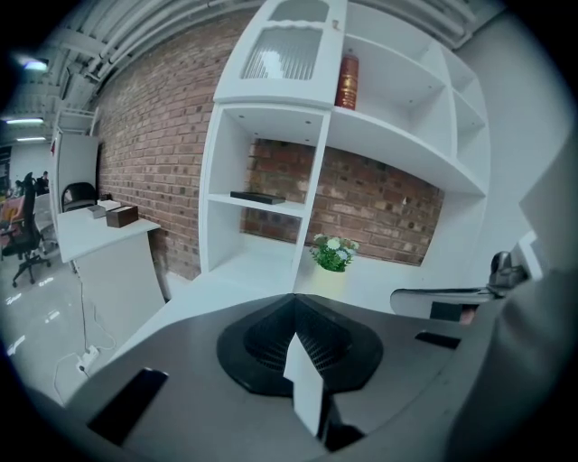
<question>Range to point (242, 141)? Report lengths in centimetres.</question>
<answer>roughly 40.4 centimetres</answer>
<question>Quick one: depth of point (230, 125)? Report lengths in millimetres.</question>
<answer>roughly 311 millimetres</answer>
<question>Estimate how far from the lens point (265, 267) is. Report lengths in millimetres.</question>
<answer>roughly 486 millimetres</answer>
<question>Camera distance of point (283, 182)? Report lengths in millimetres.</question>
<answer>roughly 585 millimetres</answer>
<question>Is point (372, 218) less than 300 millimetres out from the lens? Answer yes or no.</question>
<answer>no</answer>
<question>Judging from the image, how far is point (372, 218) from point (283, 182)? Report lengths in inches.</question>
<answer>roughly 17.7 inches</answer>
